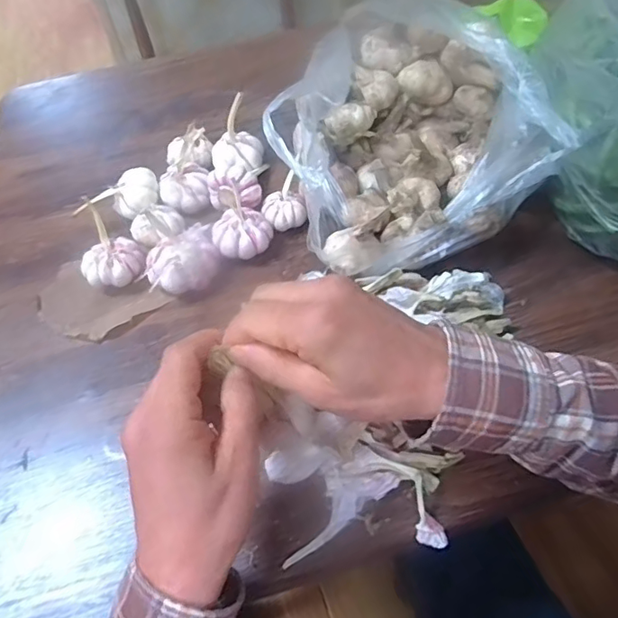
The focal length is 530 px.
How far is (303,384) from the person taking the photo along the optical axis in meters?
0.28

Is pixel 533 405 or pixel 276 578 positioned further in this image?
pixel 276 578

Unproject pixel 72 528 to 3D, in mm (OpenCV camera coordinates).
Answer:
(-171, 157, 395)

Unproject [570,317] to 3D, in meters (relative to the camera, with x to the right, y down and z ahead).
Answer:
(0.228, 0.006, 0.462)

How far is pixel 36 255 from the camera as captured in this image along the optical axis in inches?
21.23

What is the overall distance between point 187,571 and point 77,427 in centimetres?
22.6

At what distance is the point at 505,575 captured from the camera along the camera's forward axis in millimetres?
551

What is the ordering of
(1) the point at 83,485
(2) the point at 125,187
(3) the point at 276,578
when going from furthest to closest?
(2) the point at 125,187, (1) the point at 83,485, (3) the point at 276,578

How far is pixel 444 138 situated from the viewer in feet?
1.81

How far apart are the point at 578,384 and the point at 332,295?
0.14 m

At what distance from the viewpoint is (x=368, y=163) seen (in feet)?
1.74

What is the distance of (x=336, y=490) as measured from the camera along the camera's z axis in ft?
1.27

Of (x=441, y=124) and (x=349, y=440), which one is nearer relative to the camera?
(x=349, y=440)

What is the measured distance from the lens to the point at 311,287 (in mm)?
274

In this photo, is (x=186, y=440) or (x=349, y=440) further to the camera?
(x=349, y=440)

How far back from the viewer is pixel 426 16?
480mm

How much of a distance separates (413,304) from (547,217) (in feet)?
0.67

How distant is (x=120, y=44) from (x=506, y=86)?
1.17 meters

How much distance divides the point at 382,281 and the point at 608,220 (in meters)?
0.19

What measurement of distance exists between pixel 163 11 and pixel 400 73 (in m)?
0.99

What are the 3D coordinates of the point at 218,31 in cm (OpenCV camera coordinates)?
(-23.5, -72.6, 132.0)

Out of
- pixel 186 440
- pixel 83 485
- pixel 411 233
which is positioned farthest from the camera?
pixel 411 233

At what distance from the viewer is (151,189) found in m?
0.54
